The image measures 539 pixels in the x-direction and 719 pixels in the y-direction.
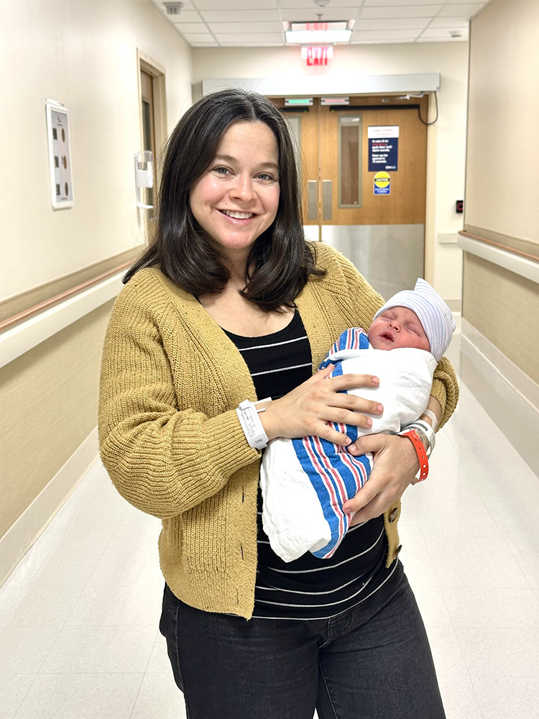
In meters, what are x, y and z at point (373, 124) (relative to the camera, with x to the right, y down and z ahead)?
(1.25, -2.82, 8.59)

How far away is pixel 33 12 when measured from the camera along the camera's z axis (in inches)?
136

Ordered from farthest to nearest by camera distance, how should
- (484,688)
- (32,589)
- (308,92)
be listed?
(308,92) → (32,589) → (484,688)

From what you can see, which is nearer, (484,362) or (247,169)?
(247,169)

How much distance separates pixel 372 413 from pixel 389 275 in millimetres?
7860

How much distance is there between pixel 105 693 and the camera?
2.33 metres

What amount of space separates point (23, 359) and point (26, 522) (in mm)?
752

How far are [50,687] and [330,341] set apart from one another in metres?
1.70

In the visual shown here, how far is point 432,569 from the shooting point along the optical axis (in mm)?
3006

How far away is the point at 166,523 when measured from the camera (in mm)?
1352

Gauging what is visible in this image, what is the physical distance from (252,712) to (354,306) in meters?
0.80

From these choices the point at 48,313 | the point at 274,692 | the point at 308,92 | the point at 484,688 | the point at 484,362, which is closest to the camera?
the point at 274,692

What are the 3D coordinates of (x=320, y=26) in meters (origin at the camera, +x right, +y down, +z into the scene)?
(0.51, -3.29, 7.07)

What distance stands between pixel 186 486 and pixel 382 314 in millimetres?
566

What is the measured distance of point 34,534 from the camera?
3.39m

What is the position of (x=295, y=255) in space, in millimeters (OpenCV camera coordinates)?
(54, -212, 1461)

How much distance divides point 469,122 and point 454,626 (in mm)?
5610

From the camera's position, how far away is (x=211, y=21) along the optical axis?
6.79 m

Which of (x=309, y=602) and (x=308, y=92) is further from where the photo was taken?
(x=308, y=92)

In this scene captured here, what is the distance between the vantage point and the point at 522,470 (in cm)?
397

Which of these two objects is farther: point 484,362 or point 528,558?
point 484,362

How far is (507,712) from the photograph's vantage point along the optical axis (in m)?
2.22

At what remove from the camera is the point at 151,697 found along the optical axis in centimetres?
231
